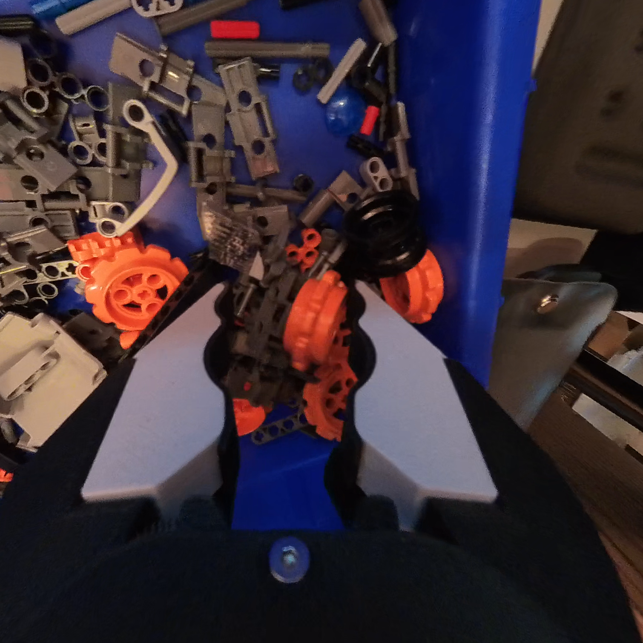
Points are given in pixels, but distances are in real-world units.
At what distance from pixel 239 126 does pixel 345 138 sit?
44 mm

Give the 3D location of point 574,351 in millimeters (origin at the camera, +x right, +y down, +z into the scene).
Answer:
(156, 18, 230)

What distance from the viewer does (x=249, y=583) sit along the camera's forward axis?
46 mm

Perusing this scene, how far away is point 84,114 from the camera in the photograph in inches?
4.41

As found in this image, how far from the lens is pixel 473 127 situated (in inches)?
4.42

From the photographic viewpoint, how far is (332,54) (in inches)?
5.00

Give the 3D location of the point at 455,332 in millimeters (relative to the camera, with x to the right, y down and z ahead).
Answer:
(57, 5, 156)

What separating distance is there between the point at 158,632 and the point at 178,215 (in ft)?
0.440

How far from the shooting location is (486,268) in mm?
135

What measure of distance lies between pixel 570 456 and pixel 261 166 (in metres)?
0.465

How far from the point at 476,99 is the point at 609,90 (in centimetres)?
8.4

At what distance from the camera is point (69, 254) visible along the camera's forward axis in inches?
5.11

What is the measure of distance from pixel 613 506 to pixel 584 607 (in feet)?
1.385

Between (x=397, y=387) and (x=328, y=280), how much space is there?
0.057 m

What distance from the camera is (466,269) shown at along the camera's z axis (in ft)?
0.450

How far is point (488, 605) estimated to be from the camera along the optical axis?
4.7cm

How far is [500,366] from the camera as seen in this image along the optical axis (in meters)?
0.218

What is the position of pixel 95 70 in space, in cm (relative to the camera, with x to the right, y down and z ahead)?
(-7.7, -8.5, 10.8)
